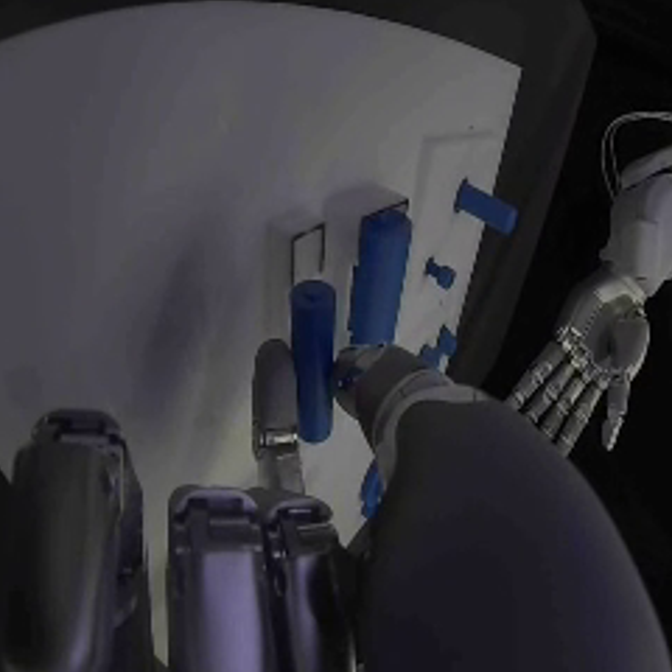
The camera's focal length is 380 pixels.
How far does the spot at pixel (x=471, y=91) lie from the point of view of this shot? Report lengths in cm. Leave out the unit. 24.1
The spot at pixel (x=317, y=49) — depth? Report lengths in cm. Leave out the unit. 13.6
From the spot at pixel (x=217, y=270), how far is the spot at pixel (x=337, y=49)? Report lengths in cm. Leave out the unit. 8.6
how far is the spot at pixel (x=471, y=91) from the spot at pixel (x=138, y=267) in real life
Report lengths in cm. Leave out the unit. 23.4
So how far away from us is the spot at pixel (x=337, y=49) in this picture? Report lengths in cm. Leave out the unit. 14.3
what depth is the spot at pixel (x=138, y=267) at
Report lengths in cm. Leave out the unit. 11.0
